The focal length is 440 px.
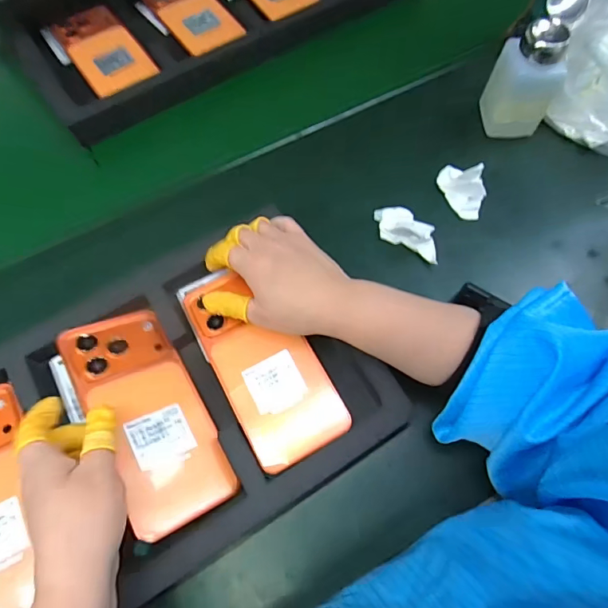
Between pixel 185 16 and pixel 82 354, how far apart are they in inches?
17.37

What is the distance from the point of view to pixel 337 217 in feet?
1.433

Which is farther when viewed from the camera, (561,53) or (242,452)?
(561,53)

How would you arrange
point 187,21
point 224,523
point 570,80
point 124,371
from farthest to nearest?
point 187,21 > point 570,80 > point 124,371 > point 224,523

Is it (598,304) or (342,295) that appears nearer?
(342,295)

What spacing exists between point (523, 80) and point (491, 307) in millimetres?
228

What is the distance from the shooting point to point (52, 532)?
256 mm

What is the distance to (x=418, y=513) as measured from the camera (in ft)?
1.168

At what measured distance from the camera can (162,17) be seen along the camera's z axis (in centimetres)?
54.9

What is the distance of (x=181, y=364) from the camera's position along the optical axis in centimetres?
36.4

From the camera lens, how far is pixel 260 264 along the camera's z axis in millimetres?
335

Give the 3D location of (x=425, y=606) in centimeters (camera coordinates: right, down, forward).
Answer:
(6.0, 14.7, 21.3)

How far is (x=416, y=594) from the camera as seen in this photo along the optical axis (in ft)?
0.736

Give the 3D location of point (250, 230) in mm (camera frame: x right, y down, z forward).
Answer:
(-41, -60, 361)

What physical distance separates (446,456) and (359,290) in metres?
0.149

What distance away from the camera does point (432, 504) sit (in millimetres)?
352

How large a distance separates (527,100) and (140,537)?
0.484 m

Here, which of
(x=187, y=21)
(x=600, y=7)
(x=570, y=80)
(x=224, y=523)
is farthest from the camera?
(x=187, y=21)

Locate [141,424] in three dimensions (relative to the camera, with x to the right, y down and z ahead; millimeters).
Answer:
(-115, 86, 326)

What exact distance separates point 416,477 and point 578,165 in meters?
0.359

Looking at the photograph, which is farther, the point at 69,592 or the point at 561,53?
the point at 561,53

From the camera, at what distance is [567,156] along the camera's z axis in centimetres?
45.2

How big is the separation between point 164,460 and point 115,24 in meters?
0.519
